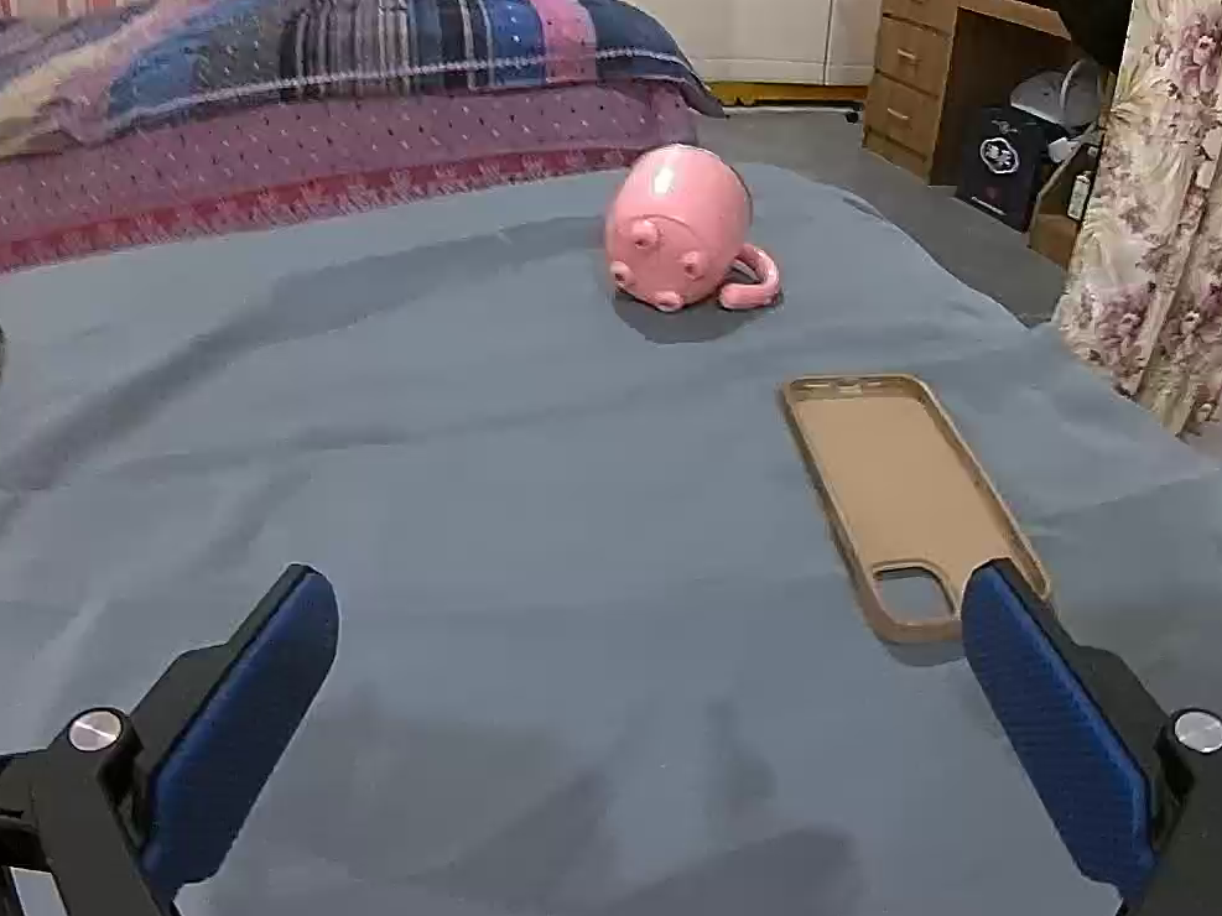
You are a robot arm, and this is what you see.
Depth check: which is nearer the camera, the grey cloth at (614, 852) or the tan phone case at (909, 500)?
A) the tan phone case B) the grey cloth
B)
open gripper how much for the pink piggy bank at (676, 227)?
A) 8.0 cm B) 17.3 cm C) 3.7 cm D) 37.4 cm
A)
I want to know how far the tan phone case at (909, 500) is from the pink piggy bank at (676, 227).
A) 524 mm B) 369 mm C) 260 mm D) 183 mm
D)
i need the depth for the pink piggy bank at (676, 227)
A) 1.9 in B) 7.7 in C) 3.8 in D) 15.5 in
D)
